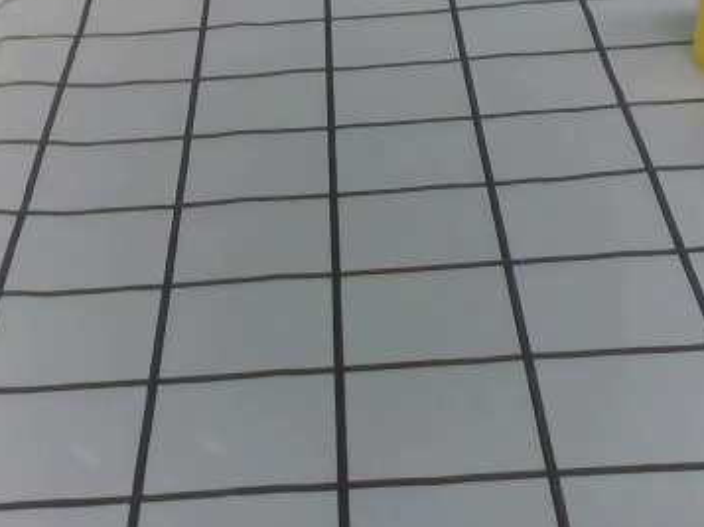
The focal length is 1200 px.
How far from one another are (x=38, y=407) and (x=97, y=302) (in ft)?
0.14

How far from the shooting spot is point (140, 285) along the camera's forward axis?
35.2cm

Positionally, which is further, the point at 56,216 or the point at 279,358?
the point at 56,216

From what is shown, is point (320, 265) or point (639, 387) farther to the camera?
point (320, 265)

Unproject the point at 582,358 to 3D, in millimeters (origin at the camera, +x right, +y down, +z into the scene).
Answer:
(61, 25, 315)

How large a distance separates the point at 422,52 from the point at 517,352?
17.6 centimetres

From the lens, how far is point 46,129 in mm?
429

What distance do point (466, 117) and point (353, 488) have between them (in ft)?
0.58

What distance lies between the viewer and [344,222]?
14.66 inches

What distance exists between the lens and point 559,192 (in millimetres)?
378

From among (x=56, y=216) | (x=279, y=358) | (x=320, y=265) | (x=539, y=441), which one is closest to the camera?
(x=539, y=441)

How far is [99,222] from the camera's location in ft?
1.25

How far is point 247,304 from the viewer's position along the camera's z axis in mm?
342

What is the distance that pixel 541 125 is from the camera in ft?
1.35

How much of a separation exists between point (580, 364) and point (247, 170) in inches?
5.55

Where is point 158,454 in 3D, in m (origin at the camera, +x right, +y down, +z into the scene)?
(-0.048, 0.047, 0.295)

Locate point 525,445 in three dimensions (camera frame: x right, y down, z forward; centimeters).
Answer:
(4.2, 4.4, 29.0)

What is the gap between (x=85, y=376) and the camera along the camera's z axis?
321mm

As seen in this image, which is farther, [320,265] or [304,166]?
[304,166]

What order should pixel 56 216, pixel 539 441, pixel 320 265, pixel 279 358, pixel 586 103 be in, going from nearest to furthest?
pixel 539 441 → pixel 279 358 → pixel 320 265 → pixel 56 216 → pixel 586 103

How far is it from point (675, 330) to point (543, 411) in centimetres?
4.8

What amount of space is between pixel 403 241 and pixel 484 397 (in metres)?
0.07

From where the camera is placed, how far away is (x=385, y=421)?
30.0 centimetres
